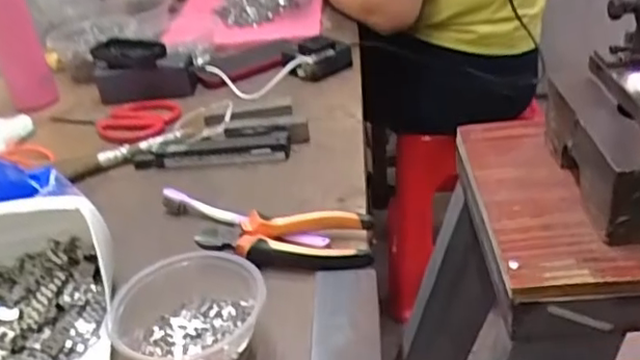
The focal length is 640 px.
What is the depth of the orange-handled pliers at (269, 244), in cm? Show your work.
Edge pixels: (204, 229), (368, 229)
True size parallel to the image plane: about 14.2 cm
Size in the image = 368 - 204 = 164 px
Depth = focal length * true size / size in the image = 640 * 14.2 / 164 = 55.4 cm
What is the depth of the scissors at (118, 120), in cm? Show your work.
Edge pixels: (54, 120), (172, 100)
True size parallel to the image plane: about 15.4 cm
Size in the image = sqrt((172 - 54)^2 + (120 - 100)^2) = 120 px
Depth = focal length * true size / size in the image = 640 * 15.4 / 120 = 82.1 cm
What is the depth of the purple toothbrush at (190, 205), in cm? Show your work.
Edge pixels: (161, 193), (328, 245)
True size parallel to the image plane: about 16.2 cm
Size in the image = sqrt((328 - 161)^2 + (245 - 193)^2) = 175 px
Depth = focal length * true size / size in the image = 640 * 16.2 / 175 = 59.2 cm
